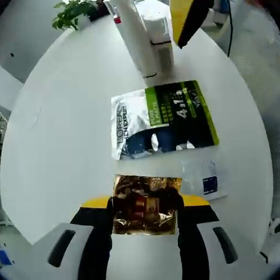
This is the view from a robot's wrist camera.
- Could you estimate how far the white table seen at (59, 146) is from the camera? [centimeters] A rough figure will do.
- 23 centimeters, roughly.
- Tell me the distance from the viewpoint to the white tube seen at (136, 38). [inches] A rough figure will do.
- Maybe 4 inches.
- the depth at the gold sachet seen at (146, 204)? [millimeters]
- 102 millimeters from the camera.
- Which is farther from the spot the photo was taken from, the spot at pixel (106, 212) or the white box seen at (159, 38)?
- The white box seen at (159, 38) lies farther out.
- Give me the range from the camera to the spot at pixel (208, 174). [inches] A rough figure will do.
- Roughly 6 inches from the viewpoint.
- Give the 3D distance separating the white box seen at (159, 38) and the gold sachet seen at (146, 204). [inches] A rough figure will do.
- Close to 8 inches.
